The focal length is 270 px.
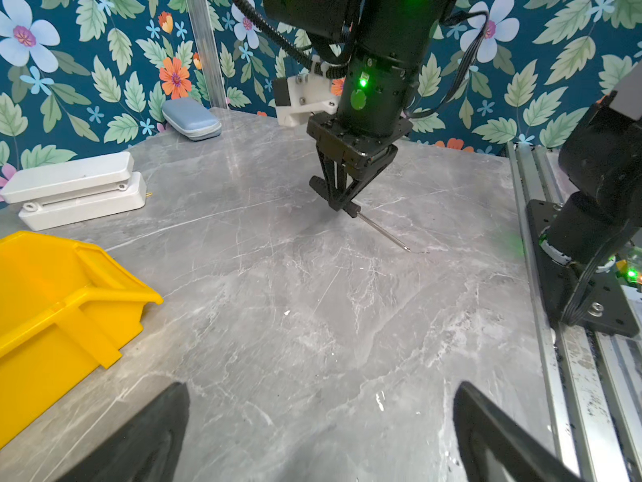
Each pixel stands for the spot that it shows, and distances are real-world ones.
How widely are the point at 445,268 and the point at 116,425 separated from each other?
1.123ft

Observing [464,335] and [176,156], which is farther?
[176,156]

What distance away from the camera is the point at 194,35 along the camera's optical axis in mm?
657

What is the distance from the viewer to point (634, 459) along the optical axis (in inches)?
7.43

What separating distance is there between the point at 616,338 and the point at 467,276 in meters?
0.136

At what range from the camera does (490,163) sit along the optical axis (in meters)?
0.505

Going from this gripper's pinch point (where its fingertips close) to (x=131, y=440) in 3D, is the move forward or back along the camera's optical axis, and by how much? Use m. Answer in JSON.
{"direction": "back", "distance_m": 0.027}

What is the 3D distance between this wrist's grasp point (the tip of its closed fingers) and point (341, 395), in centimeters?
14.6

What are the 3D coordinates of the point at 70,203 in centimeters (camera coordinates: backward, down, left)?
(-37.6, -4.9, 34.5)

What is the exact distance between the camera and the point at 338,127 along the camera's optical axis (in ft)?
0.818

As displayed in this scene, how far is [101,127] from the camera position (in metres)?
0.535

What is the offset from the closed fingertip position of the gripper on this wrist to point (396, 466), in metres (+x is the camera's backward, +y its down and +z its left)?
(-0.094, 0.097, -0.053)

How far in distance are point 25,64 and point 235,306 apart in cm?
50.9

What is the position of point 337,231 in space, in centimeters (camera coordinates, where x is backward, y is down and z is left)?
(-37.2, -1.2, -2.2)

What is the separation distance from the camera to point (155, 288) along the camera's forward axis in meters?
0.306

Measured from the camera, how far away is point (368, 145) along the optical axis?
0.243 meters

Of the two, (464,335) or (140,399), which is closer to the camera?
(140,399)

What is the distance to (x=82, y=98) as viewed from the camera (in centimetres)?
49.8

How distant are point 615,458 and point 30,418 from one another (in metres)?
0.436

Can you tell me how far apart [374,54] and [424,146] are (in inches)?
15.71

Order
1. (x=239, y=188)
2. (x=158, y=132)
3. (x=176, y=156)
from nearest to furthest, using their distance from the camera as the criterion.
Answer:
(x=239, y=188), (x=176, y=156), (x=158, y=132)

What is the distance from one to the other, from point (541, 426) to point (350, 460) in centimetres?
15.0

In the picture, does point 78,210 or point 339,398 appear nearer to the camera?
point 339,398

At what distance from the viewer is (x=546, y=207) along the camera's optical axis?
384 millimetres

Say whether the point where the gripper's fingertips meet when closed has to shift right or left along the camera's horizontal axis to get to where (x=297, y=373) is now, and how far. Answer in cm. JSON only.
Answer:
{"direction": "left", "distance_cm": 2.2}

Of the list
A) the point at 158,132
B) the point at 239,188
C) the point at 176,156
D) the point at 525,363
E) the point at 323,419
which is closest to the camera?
the point at 323,419

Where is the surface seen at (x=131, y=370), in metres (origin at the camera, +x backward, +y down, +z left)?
(-0.240, 0.107, 0.167)
